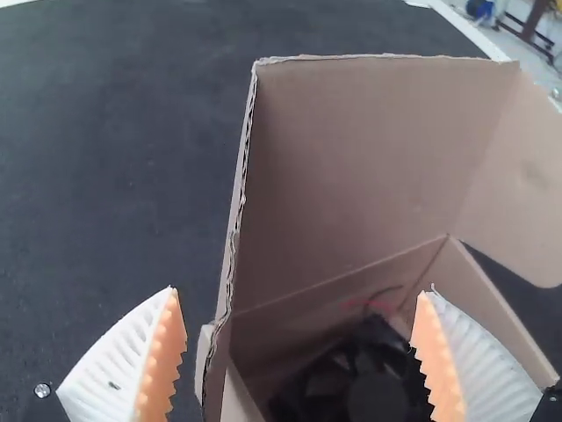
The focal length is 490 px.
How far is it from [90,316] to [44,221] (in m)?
0.095

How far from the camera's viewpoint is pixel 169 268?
1.112 ft

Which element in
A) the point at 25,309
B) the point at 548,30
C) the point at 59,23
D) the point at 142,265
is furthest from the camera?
the point at 548,30

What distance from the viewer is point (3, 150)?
0.364 meters

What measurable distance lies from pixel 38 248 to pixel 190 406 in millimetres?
166

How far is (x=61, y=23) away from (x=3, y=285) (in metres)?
0.418

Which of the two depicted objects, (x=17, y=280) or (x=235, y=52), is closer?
(x=17, y=280)

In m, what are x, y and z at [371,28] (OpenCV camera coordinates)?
(0.112, -0.310, 0.725)

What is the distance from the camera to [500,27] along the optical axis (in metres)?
3.598

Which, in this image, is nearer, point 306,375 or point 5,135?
point 306,375

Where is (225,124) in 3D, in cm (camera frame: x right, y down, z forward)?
(-7.6, -9.3, 46.3)

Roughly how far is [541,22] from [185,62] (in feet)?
13.448

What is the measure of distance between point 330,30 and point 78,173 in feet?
1.489

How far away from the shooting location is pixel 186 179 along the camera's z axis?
40.1 centimetres

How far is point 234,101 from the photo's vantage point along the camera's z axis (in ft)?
1.614

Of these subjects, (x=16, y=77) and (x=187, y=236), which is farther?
(x=16, y=77)

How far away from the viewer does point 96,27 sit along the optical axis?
540 millimetres

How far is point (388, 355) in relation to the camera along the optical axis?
0.318 metres

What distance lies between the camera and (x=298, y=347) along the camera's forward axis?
1.019 ft

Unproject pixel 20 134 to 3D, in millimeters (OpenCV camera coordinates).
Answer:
(-271, -83, 384)

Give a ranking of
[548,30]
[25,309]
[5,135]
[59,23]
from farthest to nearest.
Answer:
1. [548,30]
2. [59,23]
3. [5,135]
4. [25,309]

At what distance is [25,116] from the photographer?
0.400m

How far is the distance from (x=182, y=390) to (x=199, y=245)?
118mm
